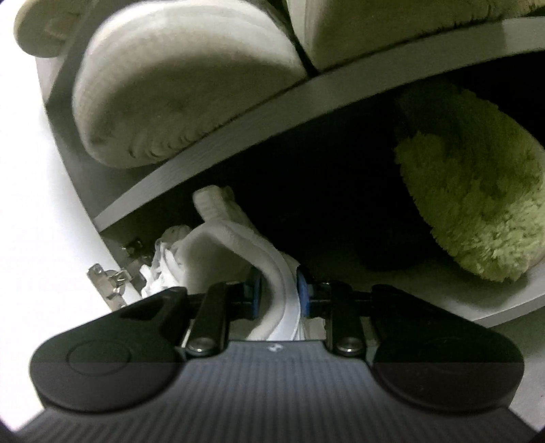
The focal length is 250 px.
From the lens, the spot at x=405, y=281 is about 21.7 cm away.
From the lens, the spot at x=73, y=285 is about 18.2 cm away.
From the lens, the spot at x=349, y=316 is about 7.3 cm away.
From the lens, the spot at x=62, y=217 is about 18.5 cm away.
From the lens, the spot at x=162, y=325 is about 6.4 cm away.
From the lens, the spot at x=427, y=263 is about 21.7 cm away.
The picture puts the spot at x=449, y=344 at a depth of 4.9 cm.
